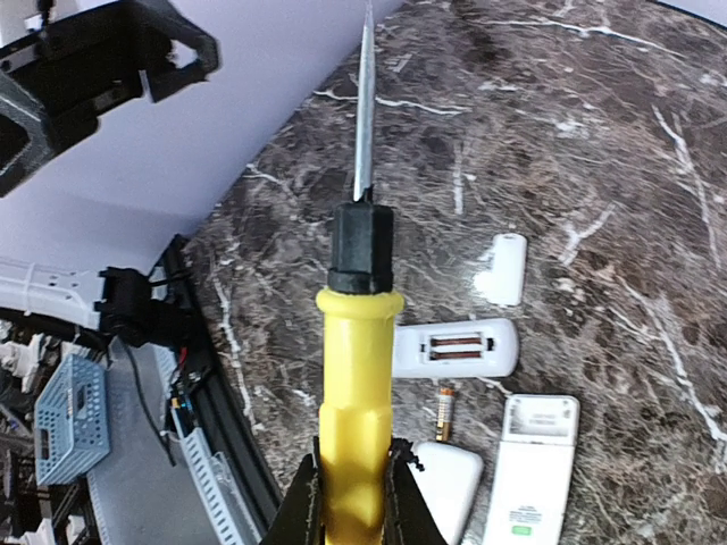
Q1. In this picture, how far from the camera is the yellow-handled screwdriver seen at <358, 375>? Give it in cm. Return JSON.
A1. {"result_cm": 7.8}

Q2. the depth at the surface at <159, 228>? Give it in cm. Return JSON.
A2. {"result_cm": 64.2}

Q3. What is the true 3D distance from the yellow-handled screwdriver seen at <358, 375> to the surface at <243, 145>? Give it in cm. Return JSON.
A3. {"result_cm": 62.6}

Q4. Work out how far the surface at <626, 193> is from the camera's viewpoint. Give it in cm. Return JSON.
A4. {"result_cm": 26.8}

